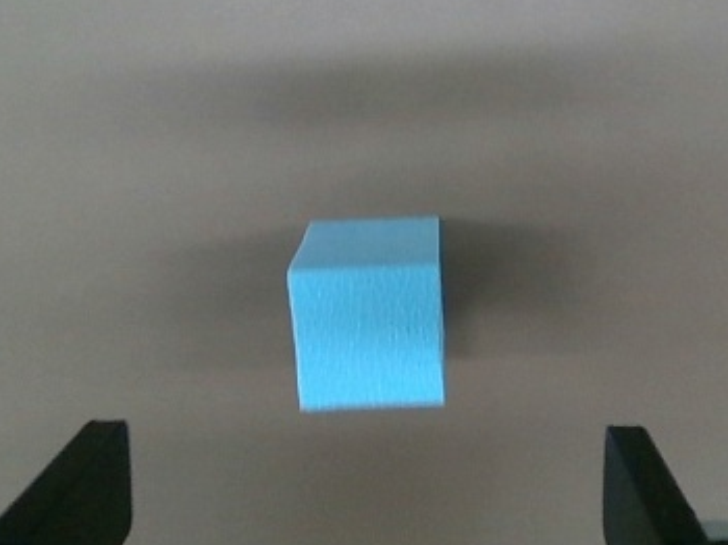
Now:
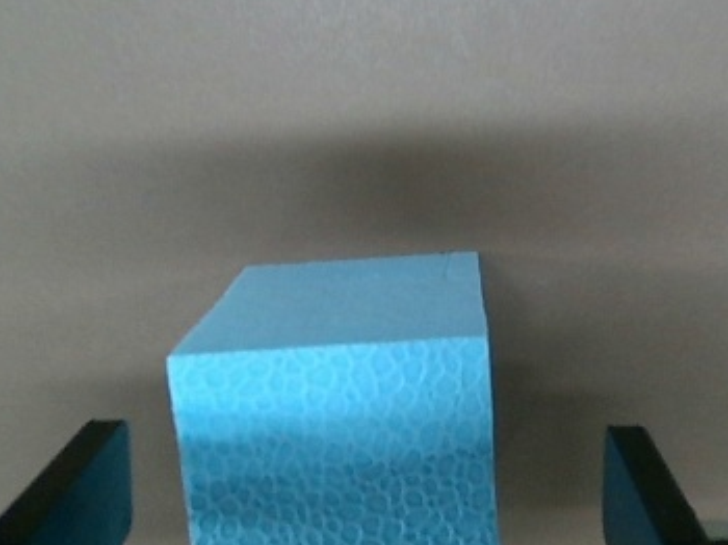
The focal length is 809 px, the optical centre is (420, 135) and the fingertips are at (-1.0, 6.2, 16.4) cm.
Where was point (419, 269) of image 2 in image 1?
[404, 224]
